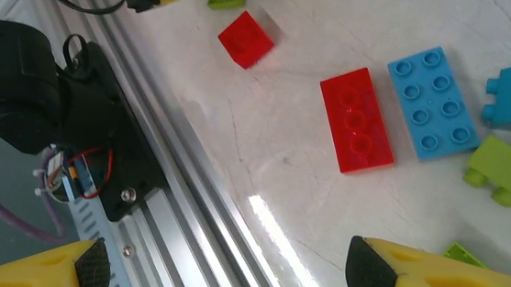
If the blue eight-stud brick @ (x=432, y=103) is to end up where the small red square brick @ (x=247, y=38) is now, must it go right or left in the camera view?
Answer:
Left.
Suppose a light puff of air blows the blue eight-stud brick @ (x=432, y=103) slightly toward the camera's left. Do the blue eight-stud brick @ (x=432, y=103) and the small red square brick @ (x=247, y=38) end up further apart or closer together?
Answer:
Closer together.
